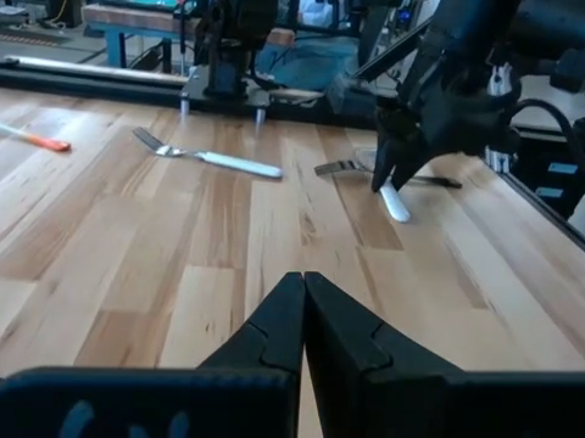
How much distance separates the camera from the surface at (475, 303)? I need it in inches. I'd estimate 11.6 in.
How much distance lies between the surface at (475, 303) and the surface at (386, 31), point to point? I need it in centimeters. They're about 169.4 cm apart.
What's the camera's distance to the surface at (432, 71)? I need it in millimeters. It's 338 mm away.
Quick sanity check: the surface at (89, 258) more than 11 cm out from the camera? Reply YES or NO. YES
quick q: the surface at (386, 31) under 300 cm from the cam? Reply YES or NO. YES
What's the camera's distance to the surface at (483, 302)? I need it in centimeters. It's about 29.6 cm away.
